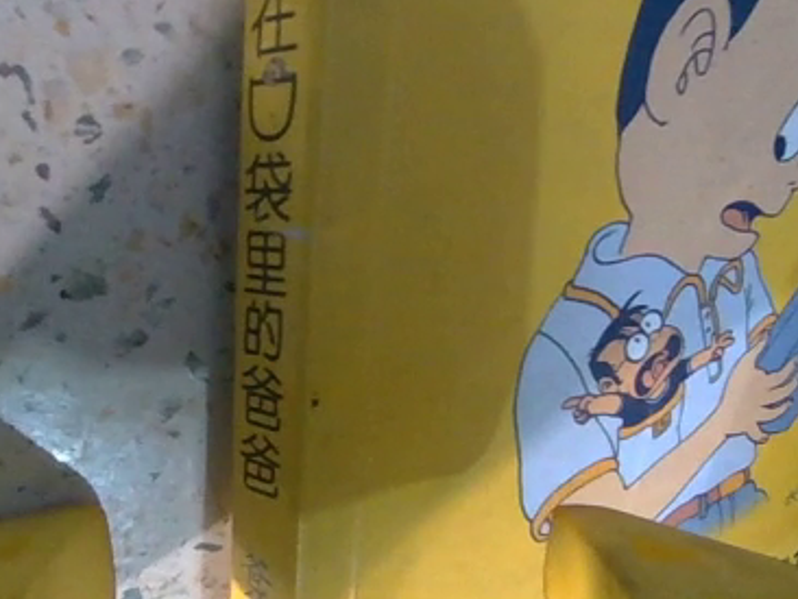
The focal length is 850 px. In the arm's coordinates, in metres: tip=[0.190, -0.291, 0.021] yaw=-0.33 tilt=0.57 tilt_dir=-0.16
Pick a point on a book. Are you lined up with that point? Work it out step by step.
Book: at (533, 46)
Spot straight below the gripper: (325, 549)
Offset right in the image ≈ 0.023 m
Offset up in the image ≈ 0.052 m
Image right, in the arm's axes = (cos(yaw), sin(yaw)) = (cos(-0.33), sin(-0.33)) = (0.946, -0.324)
Image up, in the arm's axes = (-sin(yaw), cos(yaw)) = (0.324, 0.946)
Move = offset right × image right + offset up × image up = 0.023 × (0.946, -0.324) + 0.052 × (0.324, 0.946) = (0.039, 0.042) m
Goal = tip + move = (0.190, -0.291) + (0.039, 0.042) = (0.229, -0.249) m
Length of the move = √(0.039² + 0.042²) = 0.057 m
Lined up (within 0.02 m)? 0.057 ≥ 0.02, so no
